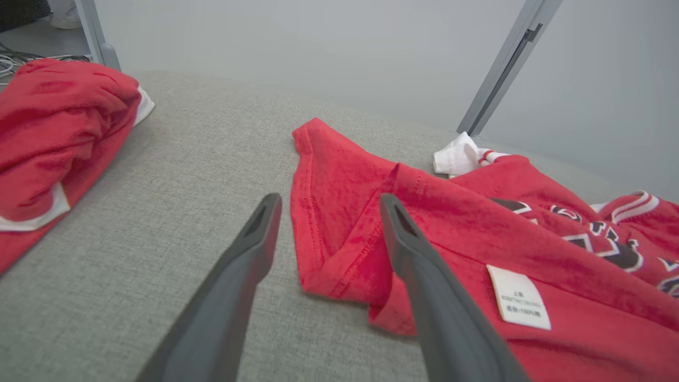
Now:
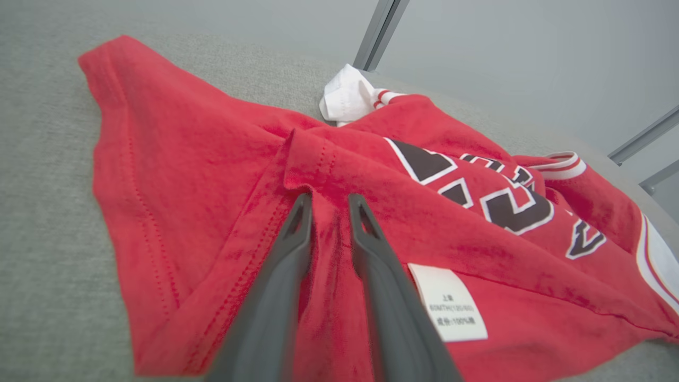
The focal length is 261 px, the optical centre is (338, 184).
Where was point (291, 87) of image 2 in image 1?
[421, 152]
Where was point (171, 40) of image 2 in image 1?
[337, 117]
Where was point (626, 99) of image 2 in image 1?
out of view
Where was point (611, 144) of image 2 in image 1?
out of view
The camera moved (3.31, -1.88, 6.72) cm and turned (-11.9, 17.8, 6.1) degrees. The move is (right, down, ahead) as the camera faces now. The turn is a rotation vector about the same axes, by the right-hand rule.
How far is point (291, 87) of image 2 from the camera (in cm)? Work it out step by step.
Same point in image 1: (421, 152)
Lens distortion: small
Without the rotation = (421, 152) rotated by (11.9, -17.8, -6.1) degrees = (332, 93)
Disparity in x = 332 − 291 = 41 px
Pixels from centre = 332 − 338 = -6 px
Depth = (focal length × move right − pixels from centre × move ahead) / disparity = (261 × 3.31 − (-6) × 6.72) / 41 = (863.91 − (-40.32)) / 41 = 904.23 / 41 = 22.1 cm
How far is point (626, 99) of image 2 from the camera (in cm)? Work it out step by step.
Same point in image 1: out of view, so can't triangulate
Depth by eye ≈ 75.0 cm
